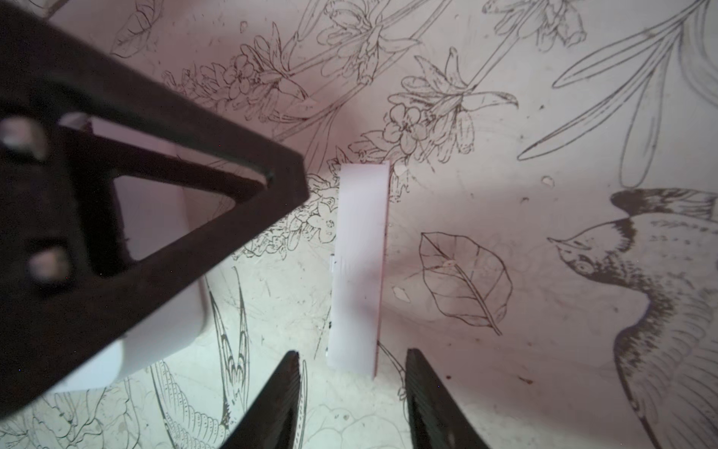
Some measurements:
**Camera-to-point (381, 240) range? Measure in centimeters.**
approx. 13 centimeters

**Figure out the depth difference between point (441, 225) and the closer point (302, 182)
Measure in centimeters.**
approx. 3 centimeters

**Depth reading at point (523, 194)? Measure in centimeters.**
approx. 11 centimeters

